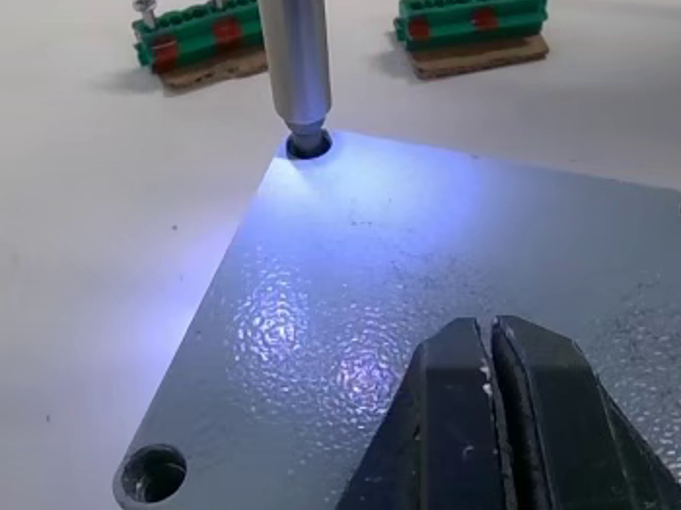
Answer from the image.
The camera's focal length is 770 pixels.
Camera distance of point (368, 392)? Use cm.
10.3 centimeters
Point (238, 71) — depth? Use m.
0.212 meters
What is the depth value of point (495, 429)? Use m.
0.072 meters
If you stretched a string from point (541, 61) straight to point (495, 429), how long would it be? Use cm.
16.6 centimeters
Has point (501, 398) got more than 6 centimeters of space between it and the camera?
yep
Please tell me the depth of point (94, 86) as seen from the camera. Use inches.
8.3 inches
